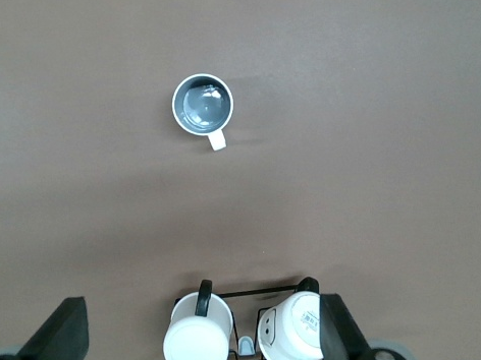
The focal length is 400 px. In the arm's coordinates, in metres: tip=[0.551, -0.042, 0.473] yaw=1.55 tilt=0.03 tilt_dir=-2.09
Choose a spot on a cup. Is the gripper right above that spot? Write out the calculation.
Cup: pixel (197, 341)
Where the gripper would land: (227, 166)
Error right in the image ~ -0.040 m
Error up in the image ~ -0.219 m
Image right, in the arm's axes = (cos(yaw), sin(yaw)) = (cos(1.55), sin(1.55)) = (0.021, 1.000)
Image up, in the arm's axes = (-sin(yaw), cos(yaw)) = (-1.000, 0.021)
Move = error right * image right + error up * image up = -0.040 * (0.021, 1.000) + (-0.219) * (-1.000, 0.021) = (0.218, -0.045) m
Target = tip + move = (0.551, -0.042) + (0.218, -0.045) = (0.769, -0.087) m
Length of the move = sqrt(0.218**2 + (-0.045)**2) = 0.223 m
Lined up (within 0.02 m)? 0.223 >= 0.02, so no
